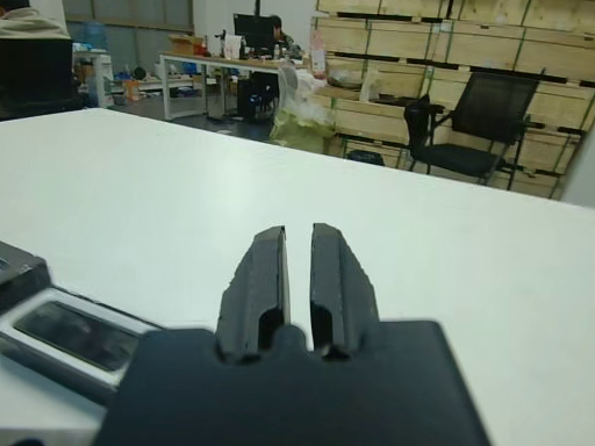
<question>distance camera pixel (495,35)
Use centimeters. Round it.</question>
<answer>233 centimeters.</answer>
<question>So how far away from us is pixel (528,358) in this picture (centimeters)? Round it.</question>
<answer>24 centimeters.</answer>
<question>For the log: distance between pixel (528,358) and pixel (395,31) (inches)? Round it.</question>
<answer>122 inches.</answer>
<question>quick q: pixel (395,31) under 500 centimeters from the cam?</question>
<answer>Yes.</answer>
